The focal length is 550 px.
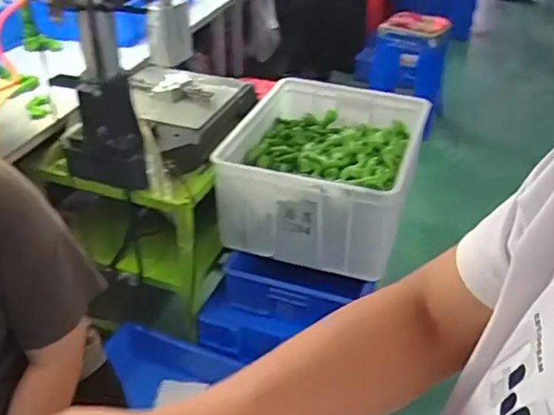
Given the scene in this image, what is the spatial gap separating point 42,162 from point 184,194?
1.288 ft

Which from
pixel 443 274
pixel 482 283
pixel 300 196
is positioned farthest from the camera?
pixel 300 196

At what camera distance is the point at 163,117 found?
1.598 metres

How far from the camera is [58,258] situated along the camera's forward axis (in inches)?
34.34

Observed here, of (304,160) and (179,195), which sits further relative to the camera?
(304,160)

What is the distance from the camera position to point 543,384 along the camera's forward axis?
0.293 metres

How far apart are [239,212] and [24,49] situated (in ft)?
3.254

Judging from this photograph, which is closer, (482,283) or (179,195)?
(482,283)

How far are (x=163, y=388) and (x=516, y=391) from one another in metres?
1.531

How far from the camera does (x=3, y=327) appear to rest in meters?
0.831

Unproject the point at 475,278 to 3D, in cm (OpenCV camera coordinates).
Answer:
(13.4, 4.8, 36.9)

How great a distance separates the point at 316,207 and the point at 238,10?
67.47 inches

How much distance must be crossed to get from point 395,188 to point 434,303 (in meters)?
0.952

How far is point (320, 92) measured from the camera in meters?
1.902

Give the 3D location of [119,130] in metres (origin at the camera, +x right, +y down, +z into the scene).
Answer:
(-0.403, -0.198, 1.410)

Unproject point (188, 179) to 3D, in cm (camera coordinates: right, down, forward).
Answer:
(-23.5, -7.4, 145.4)

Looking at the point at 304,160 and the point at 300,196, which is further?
the point at 304,160

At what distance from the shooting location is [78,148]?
1430 millimetres

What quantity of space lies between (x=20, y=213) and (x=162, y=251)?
79.3cm

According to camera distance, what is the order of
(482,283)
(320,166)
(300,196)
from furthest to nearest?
(320,166), (300,196), (482,283)

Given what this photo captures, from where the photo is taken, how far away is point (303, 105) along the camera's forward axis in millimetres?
1924

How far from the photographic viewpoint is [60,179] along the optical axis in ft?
4.887

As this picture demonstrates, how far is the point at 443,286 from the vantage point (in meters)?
0.422
